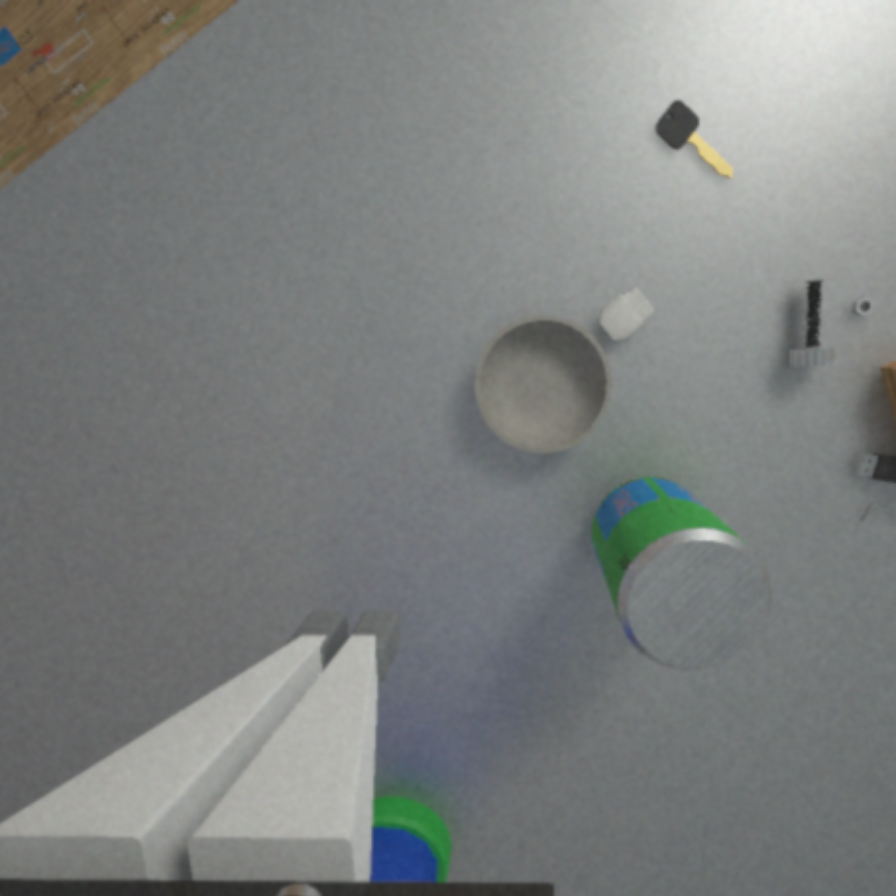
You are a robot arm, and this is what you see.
**Question:** Report fingertip-to-key at pixel (686, 132) range.
(1) 7 centimeters (2) 15 centimeters (3) 32 centimeters (4) 3 centimeters
**Answer:** 3

**Question:** what's the side-to-side gap from the fingers to the bolt at pixel (812, 327)
(1) left 21 centimeters (2) right 21 centimeters
**Answer:** 2

**Question:** my fingertips and the plug at pixel (885, 468): how far apart?
(1) 71 centimeters (2) 17 centimeters (3) 35 centimeters (4) 8 centimeters
**Answer:** 3

**Question:** side-to-side offset of the plug at pixel (625, 315) from fingertips
(1) right 10 centimeters (2) left 10 centimeters
**Answer:** 1

**Question:** Needed: the hand-frame displacement taking the fingertips to the bowl at pixel (543, 384).
(1) left 5 centimeters / down 4 centimeters / forward 23 centimeters (2) right 5 centimeters / up 4 centimeters / forward 23 centimeters (3) left 5 centimeters / up 4 centimeters / forward 23 centimeters (4) right 5 centimeters / down 4 centimeters / forward 23 centimeters
**Answer:** 2

